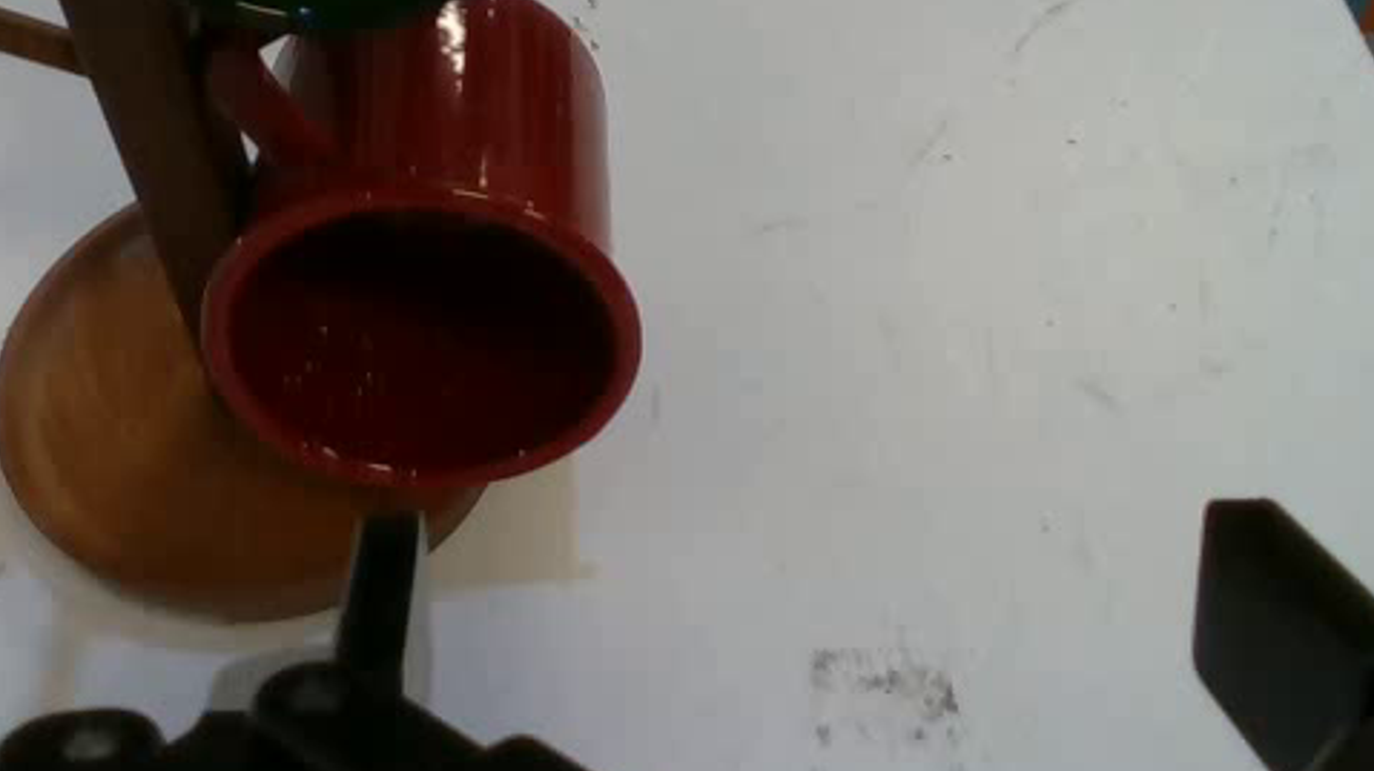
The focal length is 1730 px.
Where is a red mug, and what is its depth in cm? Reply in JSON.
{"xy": [420, 322], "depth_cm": 45.1}
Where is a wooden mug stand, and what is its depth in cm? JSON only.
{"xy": [127, 460], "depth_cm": 47.4}
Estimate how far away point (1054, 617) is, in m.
0.43
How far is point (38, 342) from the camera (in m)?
0.50
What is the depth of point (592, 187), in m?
0.40
